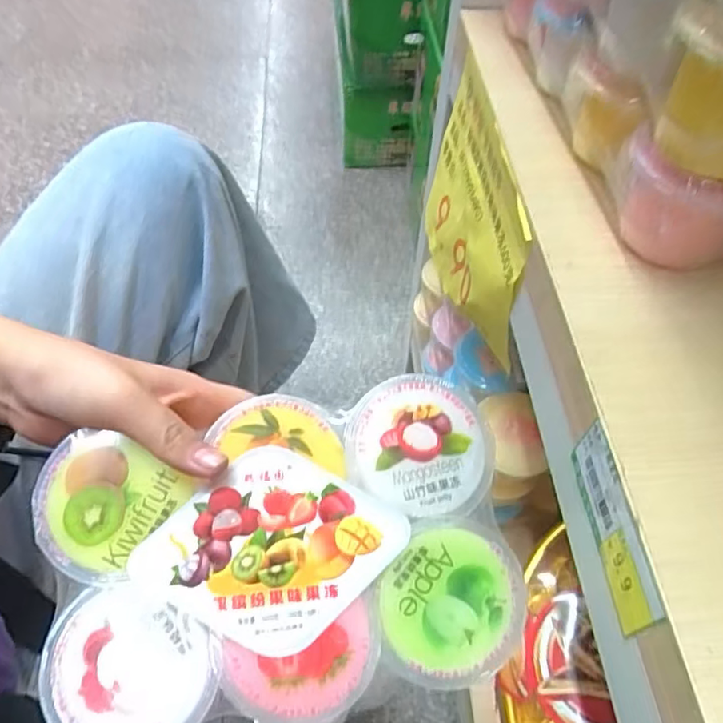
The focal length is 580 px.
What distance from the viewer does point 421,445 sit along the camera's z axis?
267 millimetres

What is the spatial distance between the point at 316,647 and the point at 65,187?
1.131ft

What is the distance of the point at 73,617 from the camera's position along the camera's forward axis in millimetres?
233

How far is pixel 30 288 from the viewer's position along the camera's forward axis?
1.249 feet

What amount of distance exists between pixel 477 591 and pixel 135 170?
345mm

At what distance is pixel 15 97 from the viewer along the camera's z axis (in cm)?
128.0

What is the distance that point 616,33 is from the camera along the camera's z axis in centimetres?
28.1

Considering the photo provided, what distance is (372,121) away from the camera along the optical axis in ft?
3.681

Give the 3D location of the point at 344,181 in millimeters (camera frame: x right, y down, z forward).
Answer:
(-34, -357, 1154)

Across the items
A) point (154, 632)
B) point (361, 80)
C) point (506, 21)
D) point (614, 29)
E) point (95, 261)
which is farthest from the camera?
point (361, 80)

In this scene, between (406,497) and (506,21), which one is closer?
(406,497)

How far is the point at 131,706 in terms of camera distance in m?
0.229

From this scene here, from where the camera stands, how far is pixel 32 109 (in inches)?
49.99

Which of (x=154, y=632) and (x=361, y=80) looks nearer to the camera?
(x=154, y=632)

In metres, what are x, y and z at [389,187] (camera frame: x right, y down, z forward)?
(0.055, -0.339, 1.133)

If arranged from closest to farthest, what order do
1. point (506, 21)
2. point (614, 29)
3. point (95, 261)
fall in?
point (614, 29)
point (95, 261)
point (506, 21)

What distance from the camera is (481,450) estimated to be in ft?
0.890

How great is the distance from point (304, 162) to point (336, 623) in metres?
1.091

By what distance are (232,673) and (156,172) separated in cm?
32.4

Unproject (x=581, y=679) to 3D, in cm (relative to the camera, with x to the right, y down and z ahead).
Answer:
(15.5, 22.5, 41.1)

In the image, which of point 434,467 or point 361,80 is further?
point 361,80

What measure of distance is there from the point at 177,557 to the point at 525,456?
0.302m

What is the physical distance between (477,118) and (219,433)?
0.994ft
